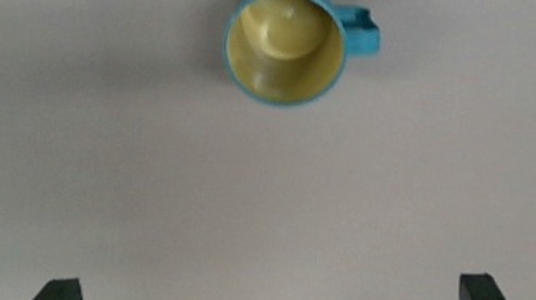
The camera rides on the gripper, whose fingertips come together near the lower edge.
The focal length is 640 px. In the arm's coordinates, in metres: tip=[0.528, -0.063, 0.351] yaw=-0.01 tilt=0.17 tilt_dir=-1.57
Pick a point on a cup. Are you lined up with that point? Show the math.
Cup: at (286, 38)
Going straight down, the gripper lands at: (294, 4)
Offset right in the picture ≈ -0.007 m
Offset up in the picture ≈ -0.028 m
Picture right, in the arm's axes = (cos(yaw), sin(yaw)) = (cos(-0.01), sin(-0.01)) = (1.000, -0.010)
Picture up, in the arm's axes = (-sin(yaw), cos(yaw)) = (0.010, 1.000)
Move = offset right × picture right + offset up × picture up = -0.007 × (1.000, -0.010) + (-0.028) × (0.010, 1.000) = (-0.007, -0.028) m
New position = tip + move = (0.528, -0.063) + (-0.007, -0.028) = (0.521, -0.091) m
Distance to move = √((-0.007)² + (-0.028)²) = 0.029 m
Lined up (within 0.02 m)? 0.029 ≥ 0.02, so no
